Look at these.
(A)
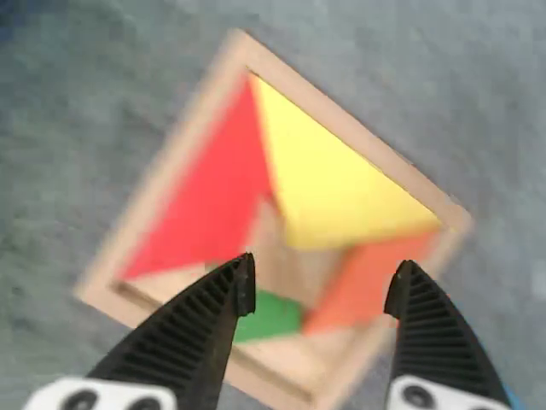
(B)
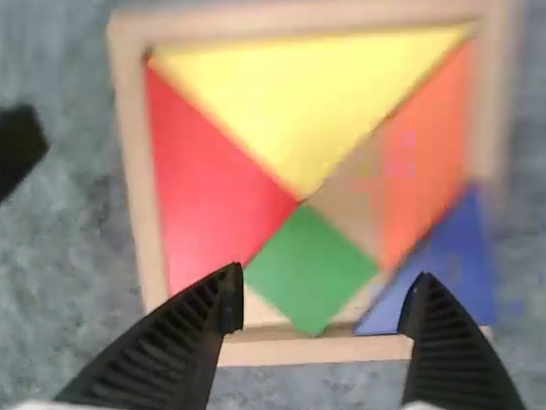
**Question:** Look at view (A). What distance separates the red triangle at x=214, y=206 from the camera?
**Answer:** 15 cm

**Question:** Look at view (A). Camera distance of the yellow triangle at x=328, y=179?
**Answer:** 16 cm

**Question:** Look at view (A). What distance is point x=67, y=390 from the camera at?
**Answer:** 7 cm

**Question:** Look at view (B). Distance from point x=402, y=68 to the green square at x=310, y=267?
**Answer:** 7 cm

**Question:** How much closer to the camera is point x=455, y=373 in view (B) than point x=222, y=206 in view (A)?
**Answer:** 7 cm

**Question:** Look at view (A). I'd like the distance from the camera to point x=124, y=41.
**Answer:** 15 cm

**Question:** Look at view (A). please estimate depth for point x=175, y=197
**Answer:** 15 cm

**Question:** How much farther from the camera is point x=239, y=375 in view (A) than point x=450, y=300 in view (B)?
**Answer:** 6 cm

